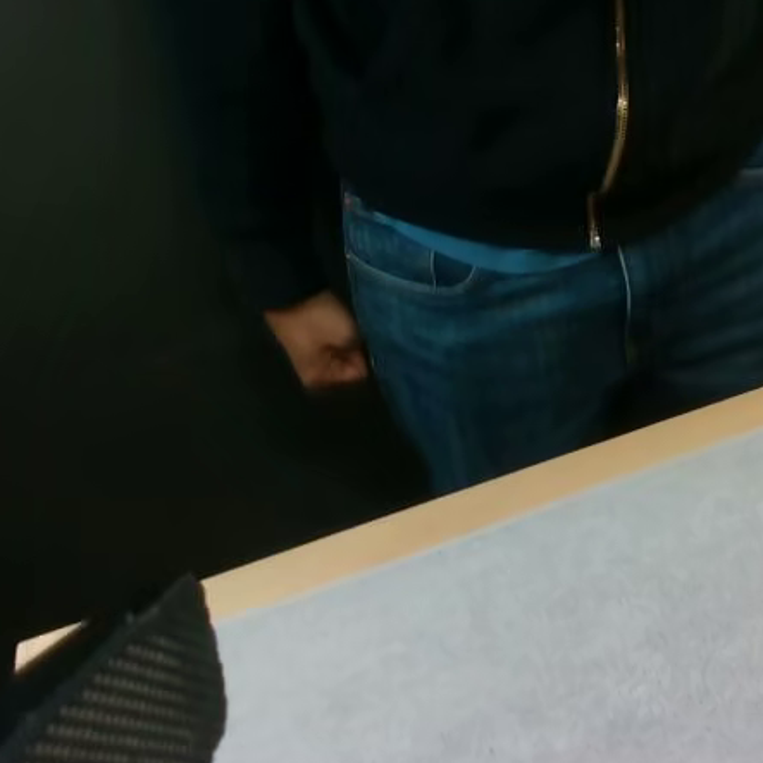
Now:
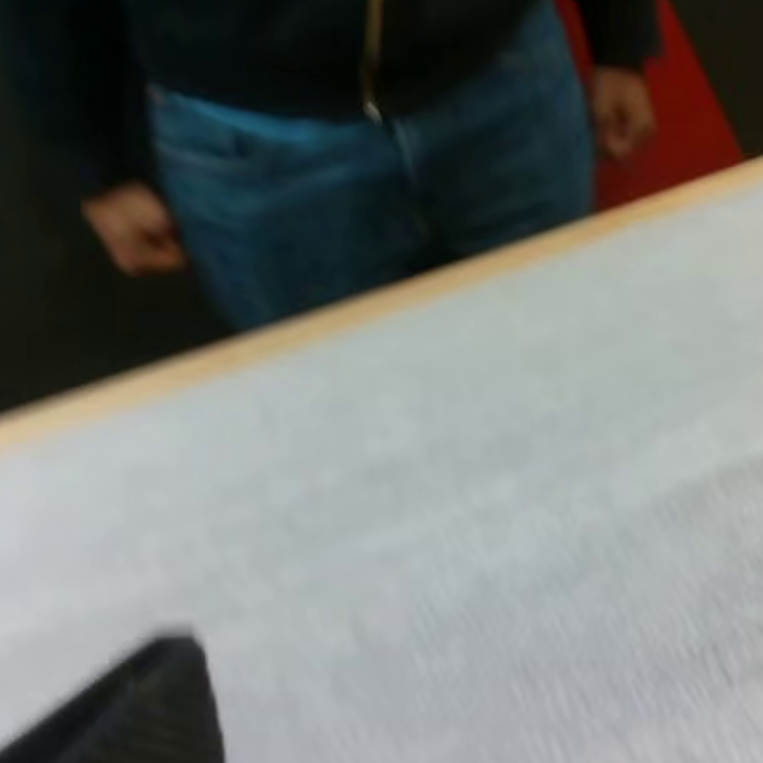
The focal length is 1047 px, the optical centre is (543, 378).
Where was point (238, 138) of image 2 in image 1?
[442, 265]
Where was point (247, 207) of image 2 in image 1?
[446, 338]
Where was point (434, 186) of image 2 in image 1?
[652, 315]
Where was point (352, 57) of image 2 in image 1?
[581, 187]
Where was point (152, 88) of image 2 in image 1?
[350, 199]
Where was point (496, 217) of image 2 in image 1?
[716, 346]
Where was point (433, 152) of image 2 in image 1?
[655, 281]
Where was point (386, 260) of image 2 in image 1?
[591, 393]
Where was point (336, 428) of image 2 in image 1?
[560, 645]
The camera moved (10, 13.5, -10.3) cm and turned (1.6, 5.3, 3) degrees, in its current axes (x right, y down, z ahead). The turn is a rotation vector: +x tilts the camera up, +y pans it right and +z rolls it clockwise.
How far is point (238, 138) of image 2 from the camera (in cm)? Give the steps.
Match in image 1: (442, 265)
Lens distortion: small
With the camera's turn undone = (442, 265) rotated by (-1.6, -5.3, -3) degrees = (338, 301)
Parallax in y = 301 − 138 = 163 px
Pixels from centre = 301 − 378 = -77 px
Depth = (focal length × move down − pixels from centre × move ahead) / parallax = (1047 × 13.5 − (-77) × (-10.3)) / 163 = (14134.5 − 793.1) / 163 = 13341.4 / 163 = 81.8 cm
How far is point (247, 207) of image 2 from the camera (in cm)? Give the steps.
Match in image 1: (446, 338)
Lens distortion: small
With the camera's turn undone = (446, 338) rotated by (-1.6, -5.3, -3) degrees = (346, 375)
Parallax in y = 375 − 207 = 168 px
Pixels from centre = 375 − 378 = -3 px
Depth = (focal length × move down − pixels from centre × move ahead) / parallax = (1047 × 13.5 − (-3) × (-10.3)) / 168 = (14134.5 − 30.9) / 168 = 14103.6 / 168 = 84.0 cm
